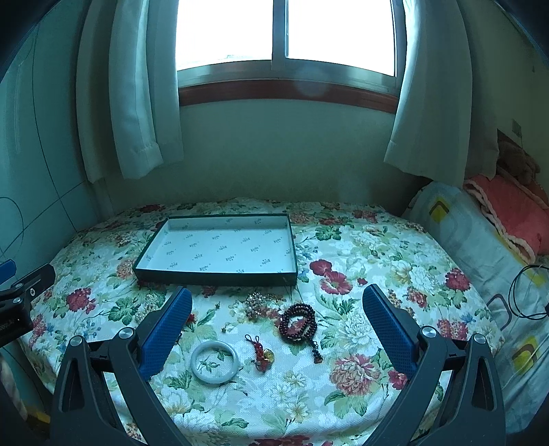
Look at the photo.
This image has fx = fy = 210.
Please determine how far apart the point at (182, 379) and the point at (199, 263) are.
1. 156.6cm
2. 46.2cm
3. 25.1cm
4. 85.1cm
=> 3. 25.1cm
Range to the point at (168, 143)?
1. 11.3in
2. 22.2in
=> 2. 22.2in
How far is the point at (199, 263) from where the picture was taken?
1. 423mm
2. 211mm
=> 1. 423mm
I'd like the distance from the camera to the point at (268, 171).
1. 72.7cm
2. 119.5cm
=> 1. 72.7cm
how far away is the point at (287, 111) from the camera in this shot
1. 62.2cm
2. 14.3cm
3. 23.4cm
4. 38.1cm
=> 1. 62.2cm
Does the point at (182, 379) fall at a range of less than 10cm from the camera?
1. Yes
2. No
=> 2. No
